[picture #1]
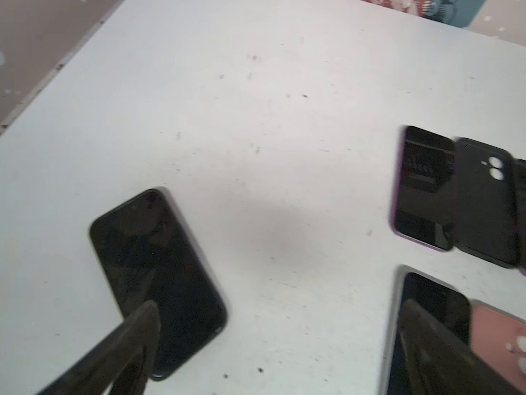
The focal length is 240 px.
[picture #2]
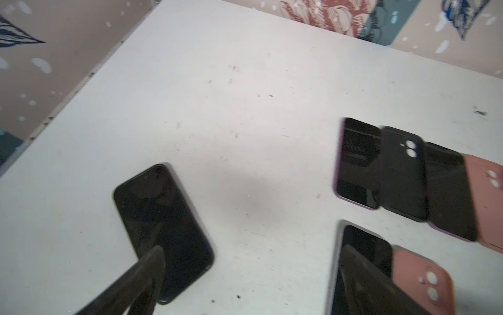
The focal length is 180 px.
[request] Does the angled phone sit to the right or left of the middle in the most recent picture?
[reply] Right
